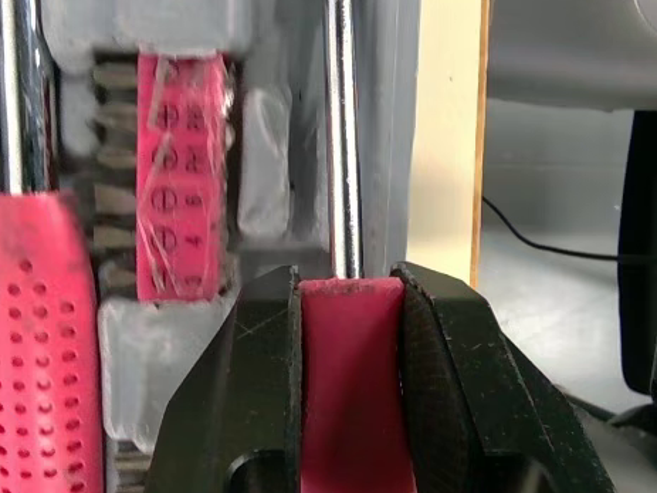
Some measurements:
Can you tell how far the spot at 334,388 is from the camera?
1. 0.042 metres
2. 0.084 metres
2
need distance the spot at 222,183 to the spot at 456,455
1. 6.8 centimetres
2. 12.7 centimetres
1
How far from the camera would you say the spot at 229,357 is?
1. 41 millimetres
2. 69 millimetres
2
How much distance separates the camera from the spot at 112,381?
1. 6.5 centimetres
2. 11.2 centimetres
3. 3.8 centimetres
2
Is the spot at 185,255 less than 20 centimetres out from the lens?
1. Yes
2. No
1
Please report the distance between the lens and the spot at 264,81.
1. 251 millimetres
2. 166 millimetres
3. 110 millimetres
3
